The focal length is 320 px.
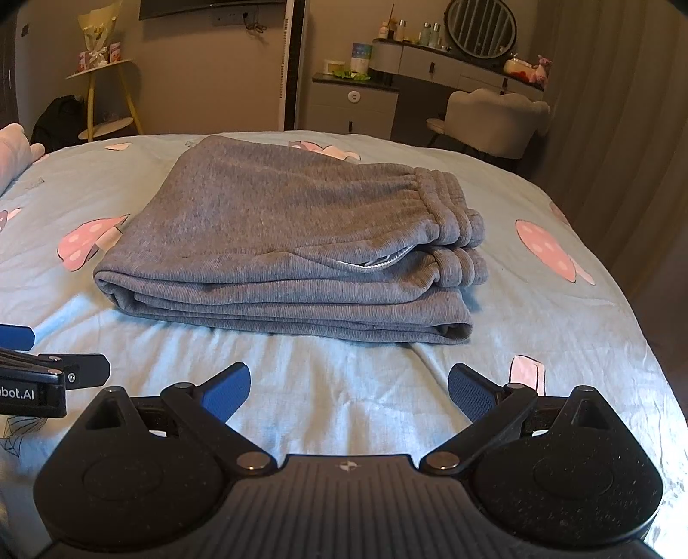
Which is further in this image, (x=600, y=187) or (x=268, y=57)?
(x=268, y=57)

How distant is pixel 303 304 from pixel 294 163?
7.66 inches

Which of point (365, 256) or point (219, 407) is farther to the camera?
point (365, 256)

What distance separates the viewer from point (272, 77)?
4.711 feet

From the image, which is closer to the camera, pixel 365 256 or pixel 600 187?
pixel 365 256

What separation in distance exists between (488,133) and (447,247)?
1205 mm

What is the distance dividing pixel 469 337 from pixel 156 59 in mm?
2111

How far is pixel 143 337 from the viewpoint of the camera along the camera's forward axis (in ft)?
0.702

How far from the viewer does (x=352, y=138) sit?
2.051ft

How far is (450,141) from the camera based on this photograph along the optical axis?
1.367 meters

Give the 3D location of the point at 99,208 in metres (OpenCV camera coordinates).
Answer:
(-0.339, -0.116, 0.330)

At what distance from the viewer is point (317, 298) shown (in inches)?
8.84

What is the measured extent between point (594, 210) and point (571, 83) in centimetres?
63.0

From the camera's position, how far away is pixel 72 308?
214 millimetres

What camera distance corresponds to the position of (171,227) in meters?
0.242

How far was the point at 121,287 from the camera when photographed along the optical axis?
0.207 meters

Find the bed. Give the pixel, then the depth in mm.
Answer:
(559, 344), 270 mm

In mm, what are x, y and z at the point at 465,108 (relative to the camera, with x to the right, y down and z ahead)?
(485, -775, 1123)
